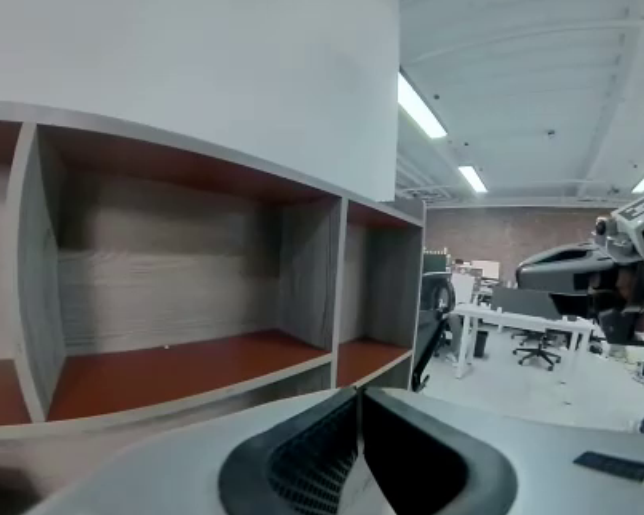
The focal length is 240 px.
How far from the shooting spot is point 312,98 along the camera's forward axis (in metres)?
0.42

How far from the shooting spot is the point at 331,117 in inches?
17.97

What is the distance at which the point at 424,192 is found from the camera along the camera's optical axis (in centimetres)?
450.8

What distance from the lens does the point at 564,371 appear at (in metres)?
1.78

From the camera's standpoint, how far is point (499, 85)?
1678 mm

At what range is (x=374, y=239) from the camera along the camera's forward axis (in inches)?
22.34

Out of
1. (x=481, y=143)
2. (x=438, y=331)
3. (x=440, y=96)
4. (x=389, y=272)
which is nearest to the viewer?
(x=389, y=272)

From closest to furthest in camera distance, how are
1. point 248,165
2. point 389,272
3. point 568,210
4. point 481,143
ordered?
point 248,165 → point 389,272 → point 481,143 → point 568,210

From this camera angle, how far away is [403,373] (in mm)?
492

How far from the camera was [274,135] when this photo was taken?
0.37 metres

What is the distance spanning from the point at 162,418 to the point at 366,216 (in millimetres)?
454

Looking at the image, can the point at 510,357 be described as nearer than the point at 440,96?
No

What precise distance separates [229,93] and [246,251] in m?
0.24

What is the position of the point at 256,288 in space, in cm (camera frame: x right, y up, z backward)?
(-10.3, -4.8, -37.5)

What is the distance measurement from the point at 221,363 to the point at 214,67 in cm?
39.4

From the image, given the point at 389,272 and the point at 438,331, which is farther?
the point at 438,331

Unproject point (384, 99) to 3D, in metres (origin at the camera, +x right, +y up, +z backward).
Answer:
(0.159, 0.434, -0.583)

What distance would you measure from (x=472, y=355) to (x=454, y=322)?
0.49 m

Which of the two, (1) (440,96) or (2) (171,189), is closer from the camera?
(2) (171,189)

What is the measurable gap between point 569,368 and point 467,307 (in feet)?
5.17

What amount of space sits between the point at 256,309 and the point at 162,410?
21.4 centimetres

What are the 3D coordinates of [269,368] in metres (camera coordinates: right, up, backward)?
(-0.061, -0.124, -0.256)

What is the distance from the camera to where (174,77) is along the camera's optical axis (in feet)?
0.85
